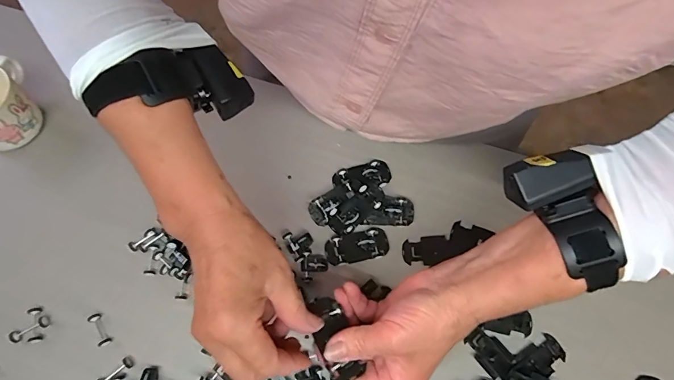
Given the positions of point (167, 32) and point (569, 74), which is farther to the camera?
point (167, 32)

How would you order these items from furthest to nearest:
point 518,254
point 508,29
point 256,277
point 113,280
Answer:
point 113,280
point 518,254
point 256,277
point 508,29

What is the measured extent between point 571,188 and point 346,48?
7.11 inches

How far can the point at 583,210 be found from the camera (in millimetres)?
275

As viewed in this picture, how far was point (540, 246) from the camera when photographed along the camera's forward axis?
10.86 inches

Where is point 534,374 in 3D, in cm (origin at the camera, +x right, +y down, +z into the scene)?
(18.0, 16.9, 36.3)

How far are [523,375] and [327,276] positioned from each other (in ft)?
0.660

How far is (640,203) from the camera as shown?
0.256 m

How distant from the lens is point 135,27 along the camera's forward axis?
25.4cm

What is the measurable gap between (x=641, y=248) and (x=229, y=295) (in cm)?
26.3

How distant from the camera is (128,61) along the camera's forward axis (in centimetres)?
24.8

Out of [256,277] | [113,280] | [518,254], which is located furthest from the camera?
[113,280]

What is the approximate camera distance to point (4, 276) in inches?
14.90

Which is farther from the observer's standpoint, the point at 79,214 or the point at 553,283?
the point at 79,214

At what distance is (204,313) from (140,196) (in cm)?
21.9

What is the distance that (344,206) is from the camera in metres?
0.407

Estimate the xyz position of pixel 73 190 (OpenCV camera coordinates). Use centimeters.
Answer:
(-27.8, 0.0, 41.9)

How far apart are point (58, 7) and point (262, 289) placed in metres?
0.213

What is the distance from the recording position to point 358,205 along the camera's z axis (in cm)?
40.7

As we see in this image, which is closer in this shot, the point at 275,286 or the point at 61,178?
the point at 275,286

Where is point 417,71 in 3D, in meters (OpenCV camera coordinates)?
(0.049, -0.073, 0.245)

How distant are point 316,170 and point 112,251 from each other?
8.84 inches

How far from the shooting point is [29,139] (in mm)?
437
